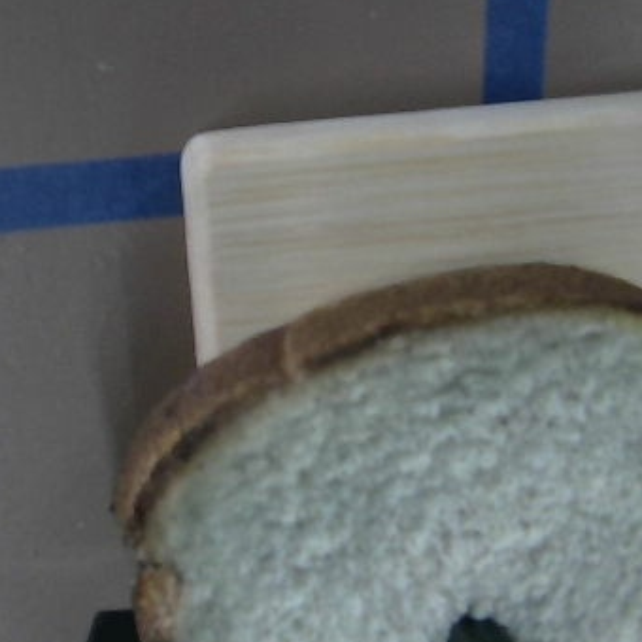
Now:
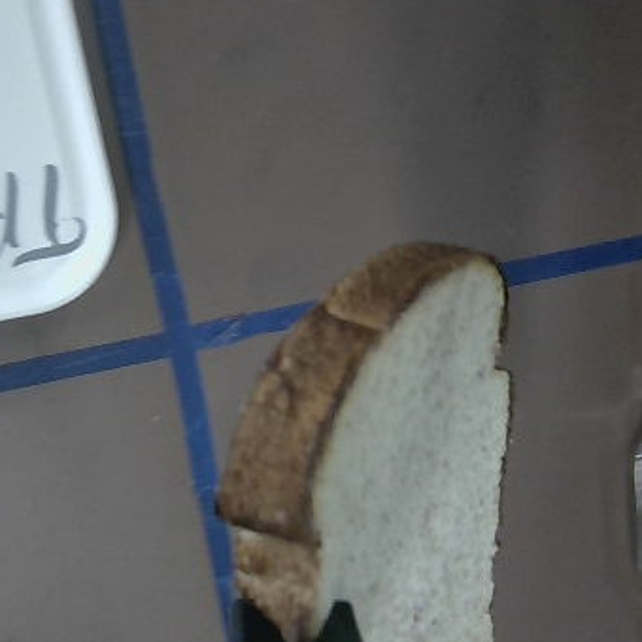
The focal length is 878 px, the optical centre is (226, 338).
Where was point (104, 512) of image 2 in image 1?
out of view
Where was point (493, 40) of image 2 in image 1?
out of view
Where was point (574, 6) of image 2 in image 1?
out of view
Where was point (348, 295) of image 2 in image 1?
moved
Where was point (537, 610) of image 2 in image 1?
out of view
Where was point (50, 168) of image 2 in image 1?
out of view
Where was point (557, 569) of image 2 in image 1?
out of view
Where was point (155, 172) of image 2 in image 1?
out of view
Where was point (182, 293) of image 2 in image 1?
out of view
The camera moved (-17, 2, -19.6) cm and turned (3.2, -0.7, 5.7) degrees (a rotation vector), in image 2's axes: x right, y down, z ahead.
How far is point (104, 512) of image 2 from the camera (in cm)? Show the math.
In image 1: out of view, so can't triangulate
Estimated depth ≈ 34.0 cm
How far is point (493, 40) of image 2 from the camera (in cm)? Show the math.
In image 1: out of view, so can't triangulate
Estimated depth ≈ 31.0 cm
